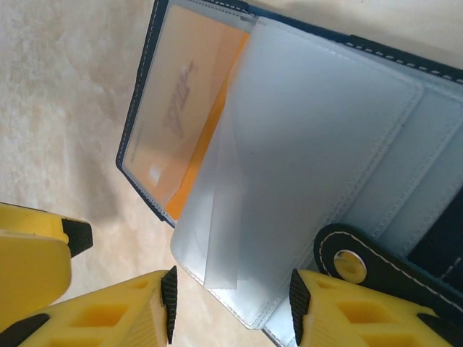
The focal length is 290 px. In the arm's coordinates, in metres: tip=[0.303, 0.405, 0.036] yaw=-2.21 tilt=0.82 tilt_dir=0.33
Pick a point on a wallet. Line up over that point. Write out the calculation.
Wallet: at (275, 128)
Going straight down, the gripper lands at: (252, 275)
Offset right in the picture ≈ 0.010 m
Offset up in the picture ≈ 0.051 m
Picture right, in the arm's axes = (cos(yaw), sin(yaw)) = (cos(-2.21), sin(-2.21)) = (-0.597, -0.803)
Picture up, in the arm's axes = (-sin(yaw), cos(yaw)) = (0.803, -0.597)
Move = offset right × picture right + offset up × picture up = 0.010 × (-0.597, -0.803) + 0.051 × (0.803, -0.597) = (0.035, -0.038) m
Target = tip + move = (0.303, 0.405) + (0.035, -0.038) = (0.338, 0.367) m
Distance to move = √(0.035² + (-0.038)²) = 0.052 m
Already lined up (within 0.02 m)? 0.052 ≥ 0.02, so no
